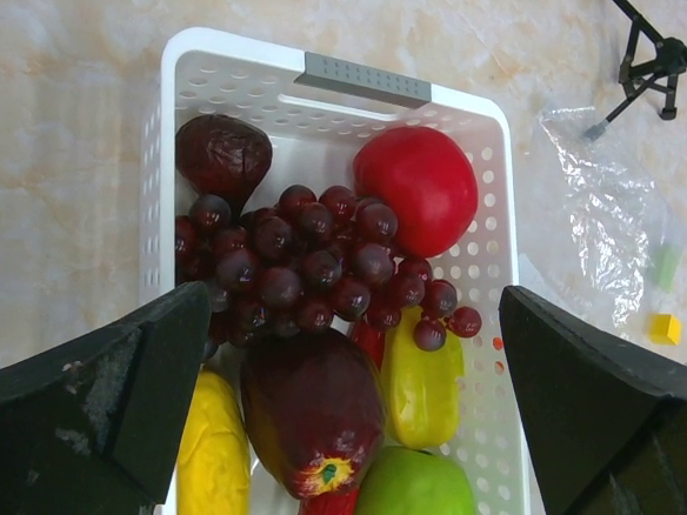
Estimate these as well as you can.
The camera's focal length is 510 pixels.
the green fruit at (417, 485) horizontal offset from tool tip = 3.6 cm to the right
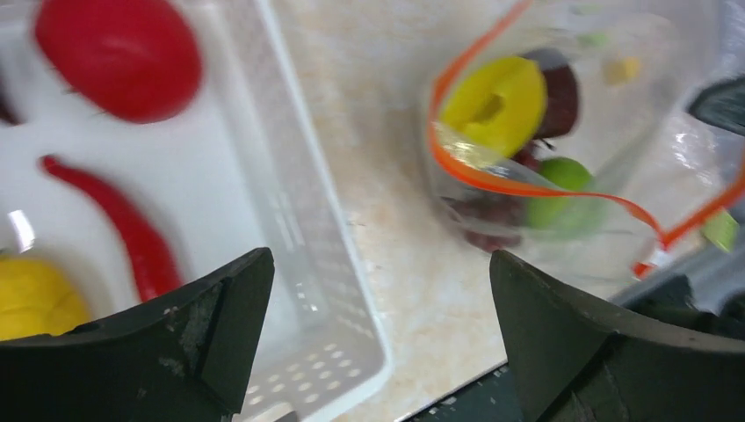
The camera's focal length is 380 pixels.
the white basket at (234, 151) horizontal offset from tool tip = 10.6 cm to the left
